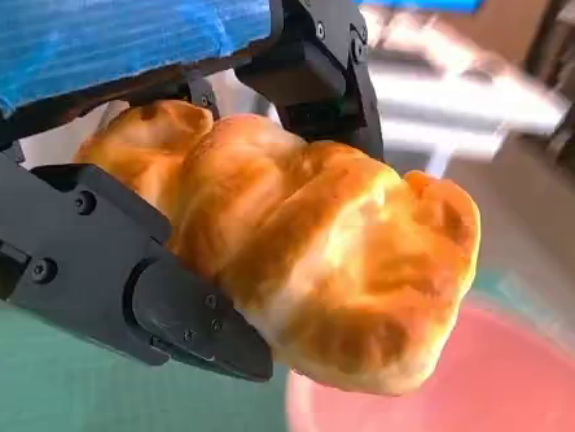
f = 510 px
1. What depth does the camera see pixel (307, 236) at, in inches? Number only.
4.0
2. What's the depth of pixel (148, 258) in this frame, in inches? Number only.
3.4
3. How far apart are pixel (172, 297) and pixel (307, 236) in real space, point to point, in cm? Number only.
2.8
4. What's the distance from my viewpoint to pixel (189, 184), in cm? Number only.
10.6
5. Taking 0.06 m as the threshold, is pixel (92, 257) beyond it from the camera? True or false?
True
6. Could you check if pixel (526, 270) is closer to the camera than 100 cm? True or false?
False
